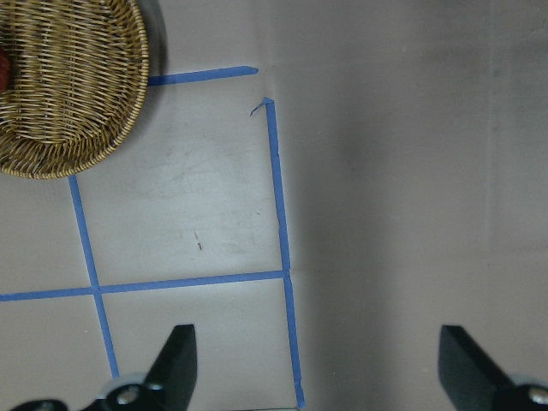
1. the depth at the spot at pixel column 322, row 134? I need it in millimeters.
Roughly 440mm.
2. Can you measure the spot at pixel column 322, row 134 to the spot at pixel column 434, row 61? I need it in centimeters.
Roughly 14.0cm.
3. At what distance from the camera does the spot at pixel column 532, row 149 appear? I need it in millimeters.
439mm, roughly.
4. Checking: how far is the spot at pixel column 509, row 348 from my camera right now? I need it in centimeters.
About 49.3cm.
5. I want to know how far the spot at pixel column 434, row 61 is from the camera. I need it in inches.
Somewhere near 16.6in.
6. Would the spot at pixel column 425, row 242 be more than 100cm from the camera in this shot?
No.
